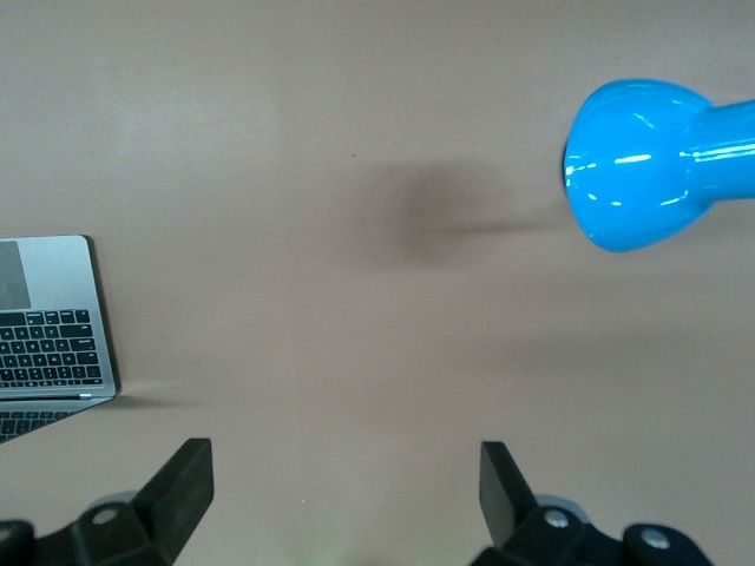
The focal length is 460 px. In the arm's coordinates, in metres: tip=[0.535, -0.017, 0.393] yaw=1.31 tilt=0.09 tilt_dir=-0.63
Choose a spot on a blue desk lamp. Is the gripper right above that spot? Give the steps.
Blue desk lamp: at (654, 153)
Going straight down, the gripper lands at: (378, 269)
Error right in the image: about 0.171 m
Error up in the image: about 0.112 m
Image right, in the arm's axes = (cos(yaw), sin(yaw)) = (cos(1.31), sin(1.31)) = (0.258, 0.966)
Image up, in the arm's axes = (-sin(yaw), cos(yaw)) = (-0.966, 0.258)
Move = error right * image right + error up * image up = 0.171 * (0.258, 0.966) + 0.112 * (-0.966, 0.258) = (-0.064, 0.194) m
New position = tip + move = (0.535, -0.017) + (-0.064, 0.194) = (0.471, 0.177) m
Distance to move = sqrt((-0.064)^2 + 0.194^2) = 0.204 m
Lined up (within 0.02 m)? 0.204 >= 0.02, so no
